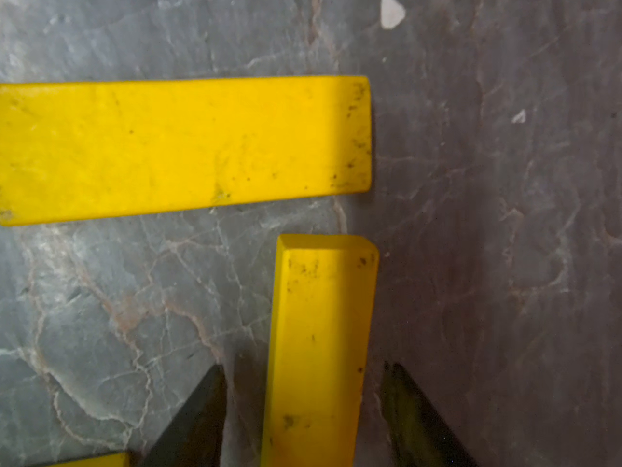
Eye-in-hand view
What distance is the yellow plank from the robot's fingertips? [mm]
~19 mm
